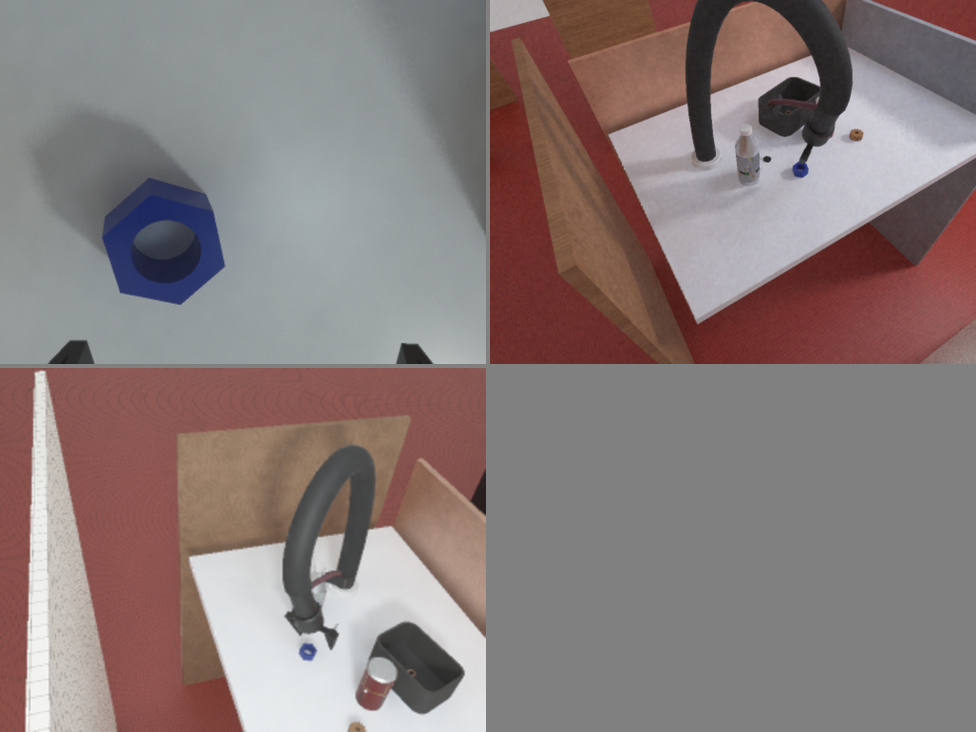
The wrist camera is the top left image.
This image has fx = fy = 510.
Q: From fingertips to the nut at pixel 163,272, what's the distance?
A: roughly 67 millimetres
